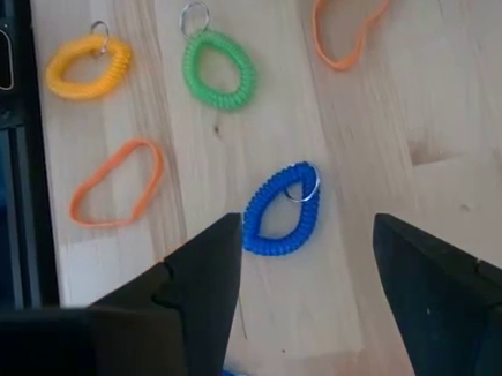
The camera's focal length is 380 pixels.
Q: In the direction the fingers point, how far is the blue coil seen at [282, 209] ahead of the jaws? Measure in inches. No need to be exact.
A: 4
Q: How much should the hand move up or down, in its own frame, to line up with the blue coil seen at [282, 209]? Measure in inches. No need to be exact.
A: down 2
